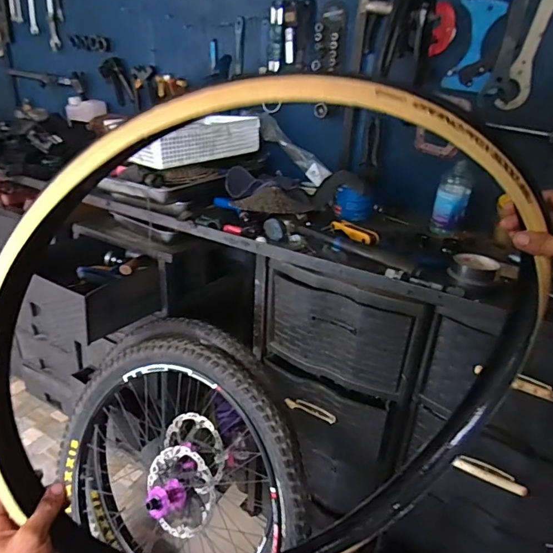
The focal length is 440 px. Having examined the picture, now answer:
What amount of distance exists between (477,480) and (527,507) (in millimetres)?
91

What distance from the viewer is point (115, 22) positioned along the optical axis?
138.0 cm

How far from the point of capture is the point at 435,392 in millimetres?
863

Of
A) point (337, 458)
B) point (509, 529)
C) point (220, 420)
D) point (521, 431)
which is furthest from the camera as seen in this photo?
point (220, 420)

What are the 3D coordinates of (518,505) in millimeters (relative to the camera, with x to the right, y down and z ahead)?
(449, 425, 800)

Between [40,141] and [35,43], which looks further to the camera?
[35,43]

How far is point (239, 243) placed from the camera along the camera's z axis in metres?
0.92

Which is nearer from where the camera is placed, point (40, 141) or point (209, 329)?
point (209, 329)

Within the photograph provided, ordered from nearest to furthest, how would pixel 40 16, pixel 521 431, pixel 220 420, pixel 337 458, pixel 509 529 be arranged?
pixel 521 431 → pixel 509 529 → pixel 337 458 → pixel 220 420 → pixel 40 16

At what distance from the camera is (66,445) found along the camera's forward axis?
113.0 cm

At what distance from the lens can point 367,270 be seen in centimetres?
84.9

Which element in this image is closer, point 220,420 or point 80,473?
point 80,473

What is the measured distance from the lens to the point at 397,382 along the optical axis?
879mm

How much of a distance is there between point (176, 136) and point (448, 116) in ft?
2.33

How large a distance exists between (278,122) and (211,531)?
1.03m

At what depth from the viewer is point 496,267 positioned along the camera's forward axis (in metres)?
0.79

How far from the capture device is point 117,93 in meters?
1.45

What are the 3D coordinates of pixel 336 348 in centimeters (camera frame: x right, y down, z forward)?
(12.5, 15.2, 91.6)

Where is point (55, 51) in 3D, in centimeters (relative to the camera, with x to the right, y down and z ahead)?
(-75.2, -76.8, 153.2)

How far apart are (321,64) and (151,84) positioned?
1.918 ft

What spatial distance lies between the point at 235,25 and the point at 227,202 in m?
0.53

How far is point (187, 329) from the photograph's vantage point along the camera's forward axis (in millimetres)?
1062

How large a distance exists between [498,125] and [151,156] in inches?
30.83
